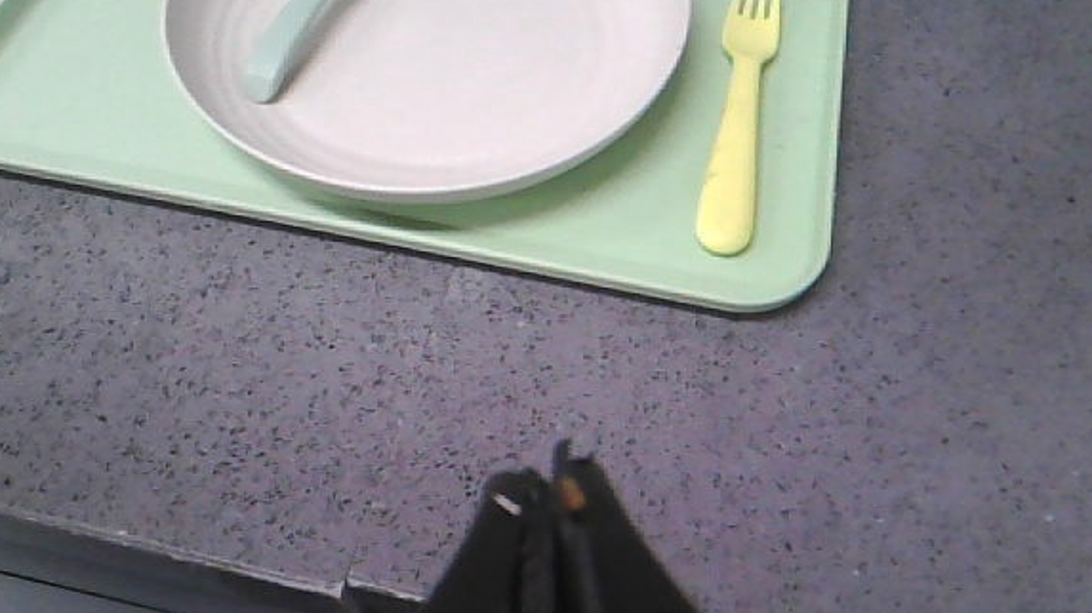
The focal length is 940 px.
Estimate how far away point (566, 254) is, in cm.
36.1
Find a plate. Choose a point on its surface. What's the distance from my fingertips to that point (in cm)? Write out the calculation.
Where the fingertips would meet: at (555, 541), depth ≈ 11.7 cm
Plate: at (485, 63), depth ≈ 41.4 cm
Forward = object depth - fingertip depth = 41.4 - 11.7 = 29.7 cm
Right of the fingertips ≈ -2.4 cm
Down from the fingertips ≈ -12.9 cm
Straight-line distance = √(forward² + right² + down²) = √(29.7² + (-2.4)² + (-12.9)²) = 32.5 cm
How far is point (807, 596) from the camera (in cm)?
29.8
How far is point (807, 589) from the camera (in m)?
0.299
